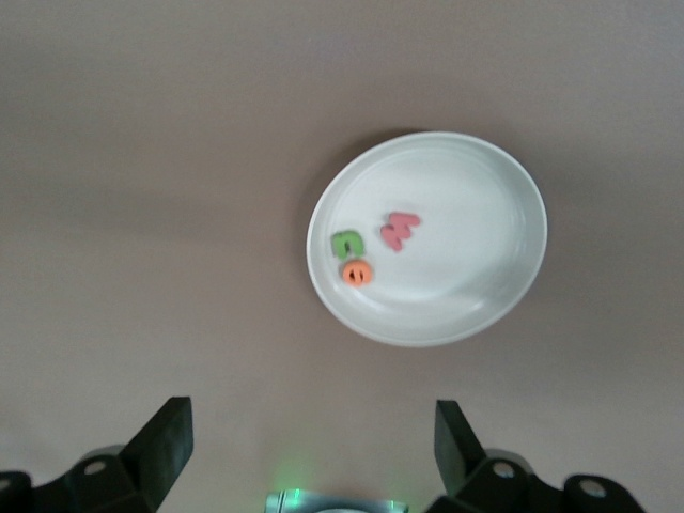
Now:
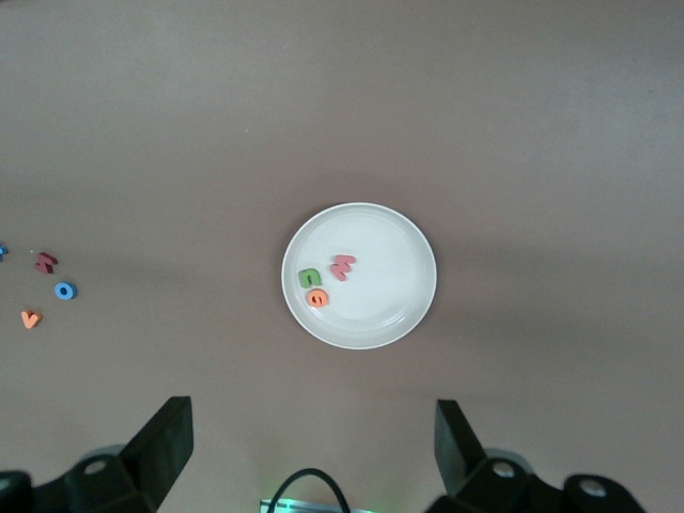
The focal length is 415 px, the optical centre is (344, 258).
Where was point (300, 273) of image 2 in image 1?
[334, 236]
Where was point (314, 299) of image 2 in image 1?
[353, 275]
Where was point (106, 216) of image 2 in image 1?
[14, 134]
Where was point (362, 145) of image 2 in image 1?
[457, 27]
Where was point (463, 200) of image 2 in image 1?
[605, 134]
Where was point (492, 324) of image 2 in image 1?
[598, 313]
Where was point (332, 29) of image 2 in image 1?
out of view
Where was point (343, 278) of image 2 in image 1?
[399, 246]
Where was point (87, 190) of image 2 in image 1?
out of view
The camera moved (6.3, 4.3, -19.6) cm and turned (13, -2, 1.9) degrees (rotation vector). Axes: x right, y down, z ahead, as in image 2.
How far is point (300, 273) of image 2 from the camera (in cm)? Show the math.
Match in image 1: (334, 236)
Lens distortion: small
With the camera's turn undone = (334, 236) rotated by (-13, 2, -1.9) degrees = (349, 331)
Shift in y = 331 - 273 = 58 px
Pixels from centre = 331 - 258 = 73 px
Depth = (focal length * move down - pixels from centre * move ahead) / shift = (415 * 4.3 - 73 * (-19.6)) / 58 = (1784.5 - (-1430.8)) / 58 = 3215.3 / 58 = 55.4 cm
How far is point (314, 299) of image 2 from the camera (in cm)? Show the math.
Match in image 1: (353, 275)
Lens distortion: small
With the camera's turn undone = (353, 275) rotated by (-13, 2, -1.9) degrees = (370, 371)
Shift in y = 371 - 299 = 72 px
Pixels from centre = 371 - 258 = 113 px
Depth = (focal length * move down - pixels from centre * move ahead) / shift = (415 * 4.3 - 113 * (-19.6)) / 72 = (1784.5 - (-2214.8)) / 72 = 3999.3 / 72 = 55.5 cm
